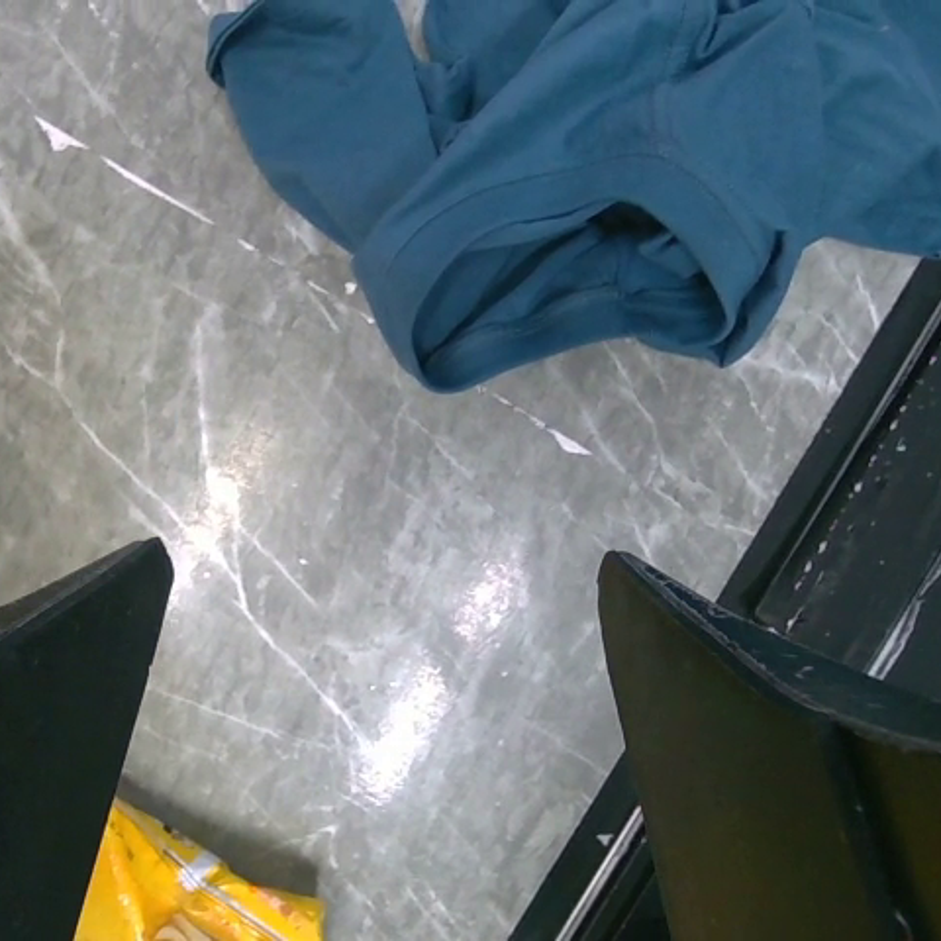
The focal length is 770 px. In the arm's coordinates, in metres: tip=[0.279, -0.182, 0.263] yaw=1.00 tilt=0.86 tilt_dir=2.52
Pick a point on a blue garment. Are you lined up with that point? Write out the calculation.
Blue garment: pixel (591, 171)
Spot straight below the gripper: (372, 499)
Error right in the image ≈ 0.083 m
Error up in the image ≈ 0.135 m
Image right, in the arm's axes = (cos(yaw), sin(yaw)) = (cos(1.00), sin(1.00)) = (0.540, 0.841)
Image up, in the arm's axes = (-sin(yaw), cos(yaw)) = (-0.841, 0.540)
Move = error right × image right + error up × image up = 0.083 × (0.540, 0.841) + 0.135 × (-0.841, 0.540) = (-0.069, 0.143) m
Target = tip + move = (0.279, -0.182) + (-0.069, 0.143) = (0.210, -0.039) m
Distance to move = √((-0.069)² + 0.143²) = 0.159 m
Lined up (within 0.02 m)? 0.159 ≥ 0.02, so no
